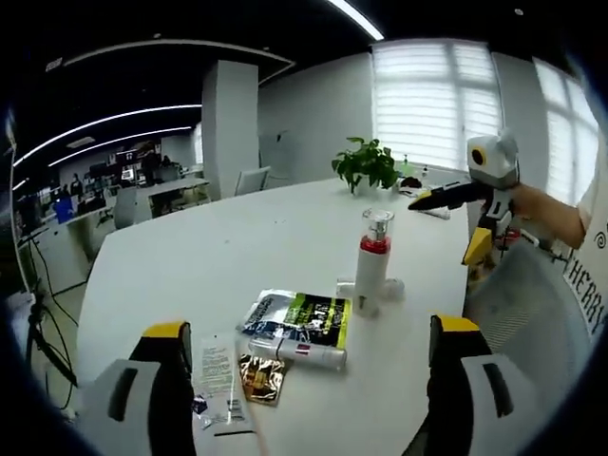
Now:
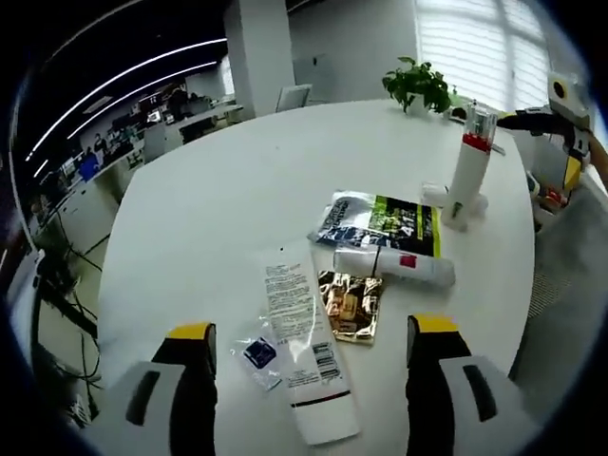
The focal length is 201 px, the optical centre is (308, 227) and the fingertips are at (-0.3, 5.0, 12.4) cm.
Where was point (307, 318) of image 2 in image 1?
[226, 384]
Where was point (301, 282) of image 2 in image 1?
[225, 361]
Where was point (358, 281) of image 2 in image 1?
[267, 363]
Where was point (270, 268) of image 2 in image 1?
[205, 349]
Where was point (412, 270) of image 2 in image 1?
[306, 357]
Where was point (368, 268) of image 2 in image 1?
[272, 354]
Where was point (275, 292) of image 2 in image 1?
[208, 365]
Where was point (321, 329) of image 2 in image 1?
[234, 391]
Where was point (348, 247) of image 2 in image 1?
[260, 339]
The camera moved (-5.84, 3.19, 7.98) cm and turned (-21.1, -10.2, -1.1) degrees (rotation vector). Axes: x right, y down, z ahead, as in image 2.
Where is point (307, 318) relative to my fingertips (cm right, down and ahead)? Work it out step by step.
In image 1: (226, 384)
Lens distortion: too large to triangulate
Estimated depth ≈ 13.9 cm
Right of the camera ≈ 0.0 cm
Down from the camera ≈ 6.8 cm
Offset = (right, down, depth) - fingertips = (0.0, 6.8, 13.9) - (-0.3, 5.0, 12.4) = (0.3, 1.8, 1.5) cm
Would the fingertips close on that exact spot? maybe
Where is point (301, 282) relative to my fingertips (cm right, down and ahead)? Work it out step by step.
In image 1: (225, 361)
Lens distortion: too large to triangulate
Estimated depth ≈ 16.8 cm
Right of the camera = (x - centre x) × depth / focal length = (301 - 308) × 16.8 / 201 = -0.6 cm
Down from the camera = (y - centre y) × depth / focal length = (282 - 227) × 16.8 / 201 = 4.6 cm
Offset = (right, down, depth) - fingertips = (-0.6, 4.6, 16.8) - (-0.3, 5.0, 12.4) = (-0.3, -0.4, 4.4) cm
Would the fingertips close on that exact spot? no
